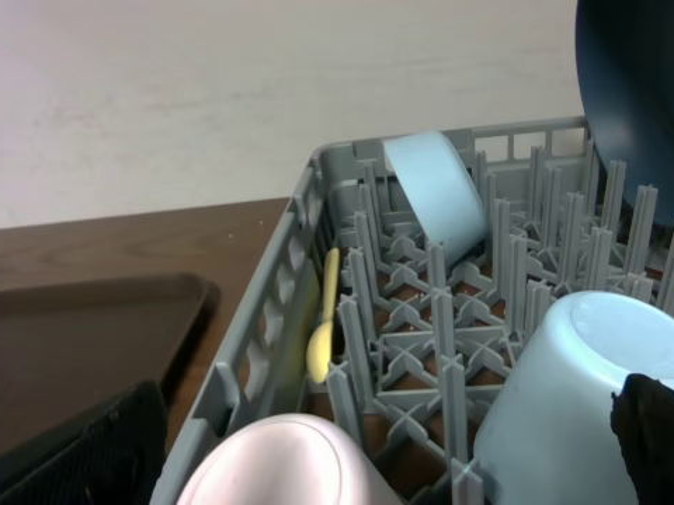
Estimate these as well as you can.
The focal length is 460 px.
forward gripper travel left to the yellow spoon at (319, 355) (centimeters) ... 18.0
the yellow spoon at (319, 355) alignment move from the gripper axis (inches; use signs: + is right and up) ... [-1.7, -4.8]
